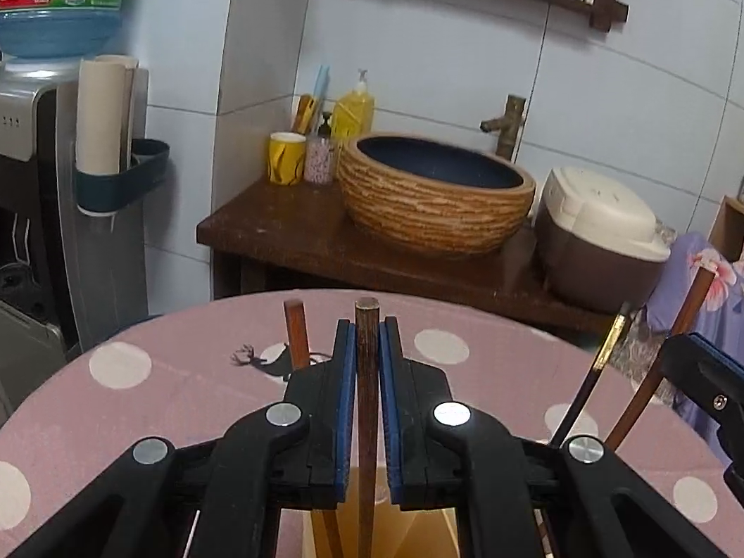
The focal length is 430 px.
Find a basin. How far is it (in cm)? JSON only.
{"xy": [427, 195], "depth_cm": 66.5}
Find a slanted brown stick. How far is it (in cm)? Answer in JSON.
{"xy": [704, 277], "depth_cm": 12.7}
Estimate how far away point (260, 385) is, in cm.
40.9
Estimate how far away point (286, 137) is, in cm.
96.0
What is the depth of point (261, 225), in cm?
75.6
